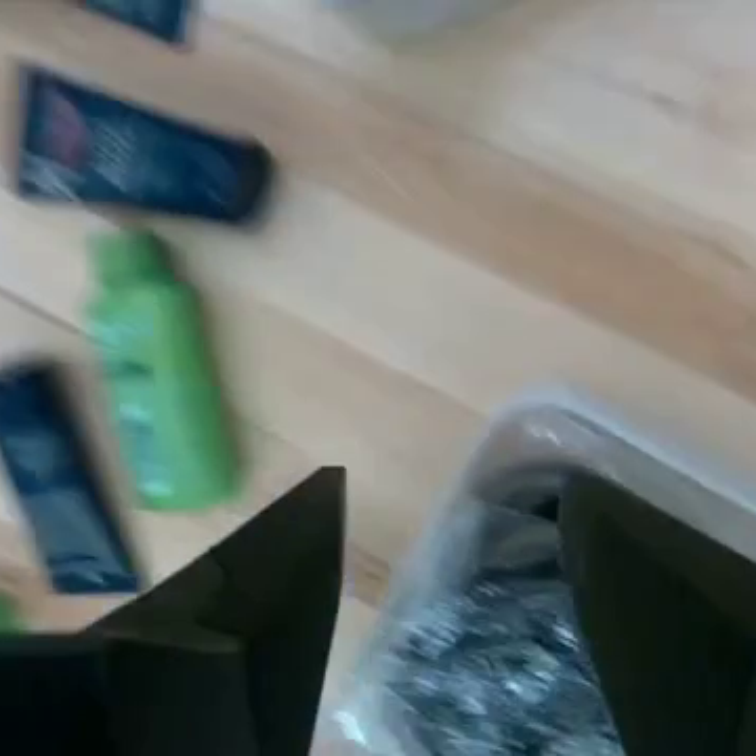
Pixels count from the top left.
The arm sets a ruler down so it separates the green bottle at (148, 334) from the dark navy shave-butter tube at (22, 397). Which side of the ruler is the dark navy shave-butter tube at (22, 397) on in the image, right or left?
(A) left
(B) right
A
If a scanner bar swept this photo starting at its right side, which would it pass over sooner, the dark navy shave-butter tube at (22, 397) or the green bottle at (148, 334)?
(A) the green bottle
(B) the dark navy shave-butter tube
A
